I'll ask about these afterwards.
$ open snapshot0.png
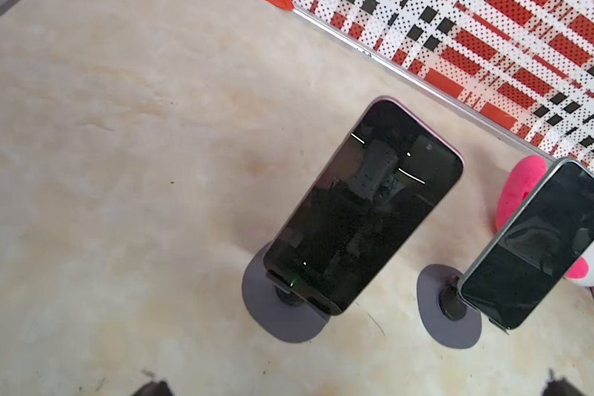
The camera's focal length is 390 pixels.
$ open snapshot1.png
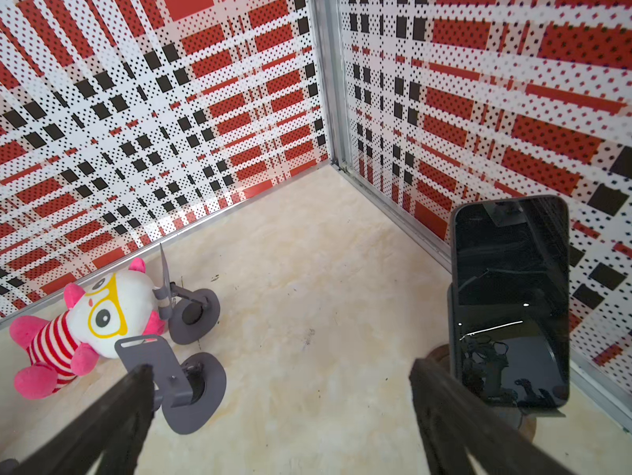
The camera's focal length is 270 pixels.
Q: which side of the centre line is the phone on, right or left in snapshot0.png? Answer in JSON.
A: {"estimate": "right"}
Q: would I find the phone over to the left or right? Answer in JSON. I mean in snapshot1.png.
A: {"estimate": "right"}
